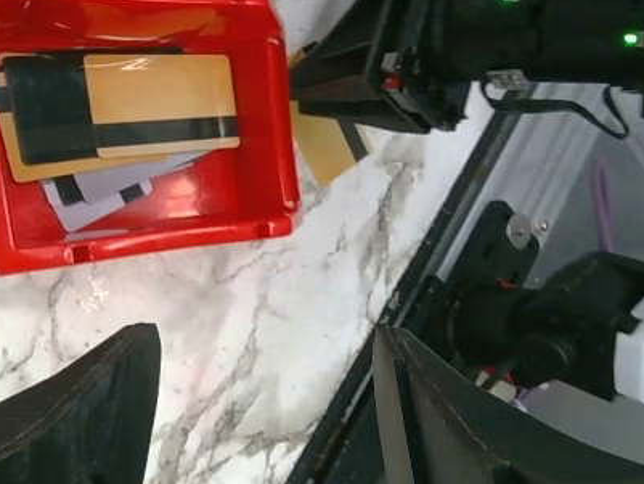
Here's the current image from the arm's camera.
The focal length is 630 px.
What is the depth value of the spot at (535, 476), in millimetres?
61 millimetres

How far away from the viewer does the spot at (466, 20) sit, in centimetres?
32.2 centimetres

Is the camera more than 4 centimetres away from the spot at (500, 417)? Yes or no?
yes

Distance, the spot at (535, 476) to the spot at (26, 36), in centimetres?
31.3 centimetres

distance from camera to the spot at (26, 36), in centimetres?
29.9 centimetres

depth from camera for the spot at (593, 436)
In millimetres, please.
621 millimetres

